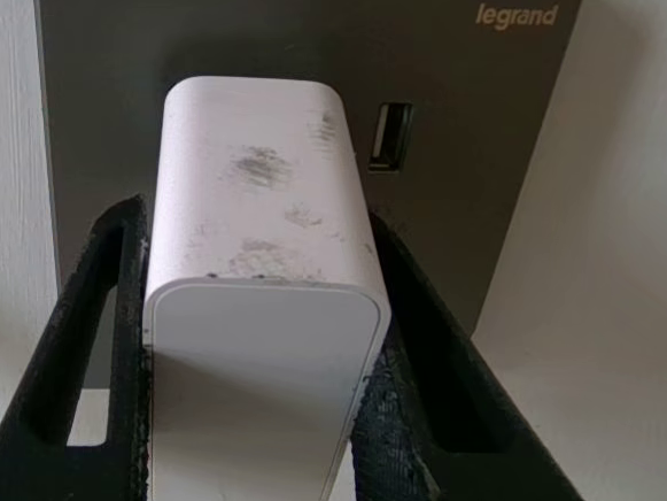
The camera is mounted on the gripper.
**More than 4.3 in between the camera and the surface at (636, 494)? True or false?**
true

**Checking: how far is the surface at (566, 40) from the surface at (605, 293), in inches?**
2.6

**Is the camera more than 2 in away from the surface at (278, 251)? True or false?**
true

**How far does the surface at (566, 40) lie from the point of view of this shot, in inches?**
5.2

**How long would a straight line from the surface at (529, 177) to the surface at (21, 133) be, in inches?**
3.9

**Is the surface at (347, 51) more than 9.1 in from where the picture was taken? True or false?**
false

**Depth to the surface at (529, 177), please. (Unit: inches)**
6.2

